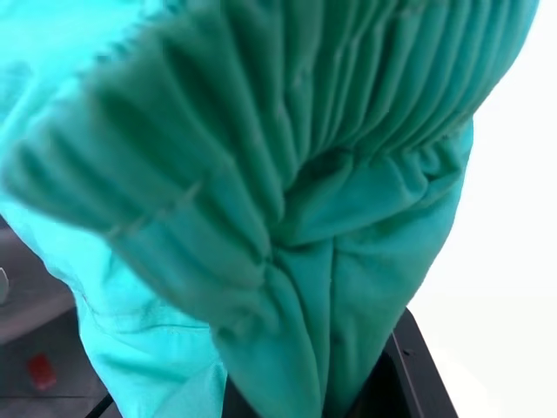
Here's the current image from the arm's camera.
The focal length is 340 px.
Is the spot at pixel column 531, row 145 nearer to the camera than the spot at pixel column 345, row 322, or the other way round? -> the spot at pixel column 345, row 322
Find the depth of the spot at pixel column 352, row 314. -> around 65mm
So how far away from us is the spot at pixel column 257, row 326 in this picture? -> around 63mm
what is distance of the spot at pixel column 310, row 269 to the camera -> around 63mm
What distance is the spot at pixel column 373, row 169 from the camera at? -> around 66mm
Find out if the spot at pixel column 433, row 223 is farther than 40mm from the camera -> yes
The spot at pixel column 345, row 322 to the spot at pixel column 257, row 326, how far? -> around 17mm
